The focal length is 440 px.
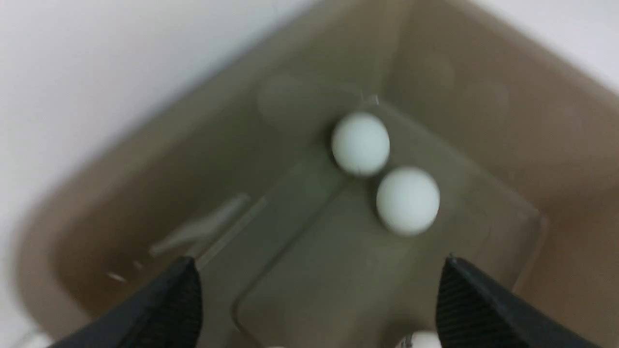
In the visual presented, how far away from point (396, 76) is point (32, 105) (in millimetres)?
265

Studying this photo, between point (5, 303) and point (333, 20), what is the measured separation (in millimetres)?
212

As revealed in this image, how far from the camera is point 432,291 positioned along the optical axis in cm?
27.9

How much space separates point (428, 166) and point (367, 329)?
0.138 meters

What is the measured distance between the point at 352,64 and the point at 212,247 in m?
0.152

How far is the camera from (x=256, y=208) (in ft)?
0.926

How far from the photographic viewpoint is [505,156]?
0.333 m

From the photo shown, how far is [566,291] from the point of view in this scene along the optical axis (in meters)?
0.271

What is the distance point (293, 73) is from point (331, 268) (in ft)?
0.398

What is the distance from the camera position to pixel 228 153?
23.2 centimetres

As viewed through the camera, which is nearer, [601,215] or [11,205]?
[11,205]

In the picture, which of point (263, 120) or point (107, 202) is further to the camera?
point (263, 120)

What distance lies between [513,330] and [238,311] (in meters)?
0.191

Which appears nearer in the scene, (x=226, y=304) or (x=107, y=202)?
(x=107, y=202)

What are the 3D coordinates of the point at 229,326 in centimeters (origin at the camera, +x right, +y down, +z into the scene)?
(-4.6, 8.2, 24.3)

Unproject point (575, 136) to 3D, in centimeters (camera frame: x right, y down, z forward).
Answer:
(17.7, -2.9, 29.6)

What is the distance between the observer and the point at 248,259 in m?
0.265

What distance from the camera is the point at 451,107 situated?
340 mm

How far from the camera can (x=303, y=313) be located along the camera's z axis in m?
0.255

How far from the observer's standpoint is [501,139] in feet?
1.078

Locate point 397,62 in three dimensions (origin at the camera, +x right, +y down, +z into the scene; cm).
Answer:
(6.6, -9.1, 34.1)

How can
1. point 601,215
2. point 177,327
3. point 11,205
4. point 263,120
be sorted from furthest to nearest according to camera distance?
1. point 601,215
2. point 263,120
3. point 11,205
4. point 177,327

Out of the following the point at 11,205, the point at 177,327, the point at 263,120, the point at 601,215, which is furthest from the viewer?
the point at 601,215
